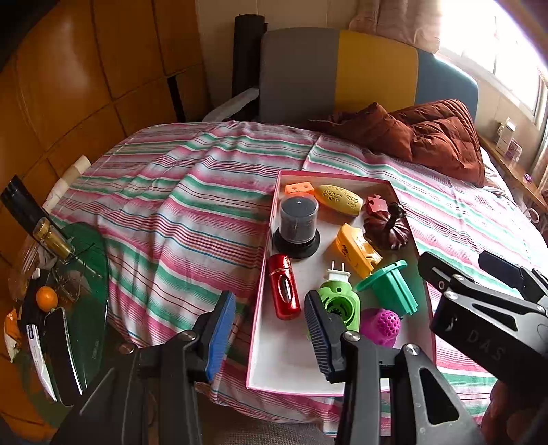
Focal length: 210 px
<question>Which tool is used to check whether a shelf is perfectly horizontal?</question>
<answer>A spirit level</answer>
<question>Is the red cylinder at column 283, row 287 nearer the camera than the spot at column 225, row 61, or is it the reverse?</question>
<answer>red cylinder at column 283, row 287</answer>
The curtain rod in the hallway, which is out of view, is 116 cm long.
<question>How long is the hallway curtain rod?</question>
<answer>116 cm</answer>
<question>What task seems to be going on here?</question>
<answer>Picking or sorting objects in a tray</answer>
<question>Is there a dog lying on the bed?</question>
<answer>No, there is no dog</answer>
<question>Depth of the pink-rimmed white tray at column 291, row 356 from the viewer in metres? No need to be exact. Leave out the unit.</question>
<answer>0.19</answer>
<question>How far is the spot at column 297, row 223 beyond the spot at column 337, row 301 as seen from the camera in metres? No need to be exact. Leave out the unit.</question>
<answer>0.03</answer>
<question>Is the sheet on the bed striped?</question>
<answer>Yes, it is striped</answer>
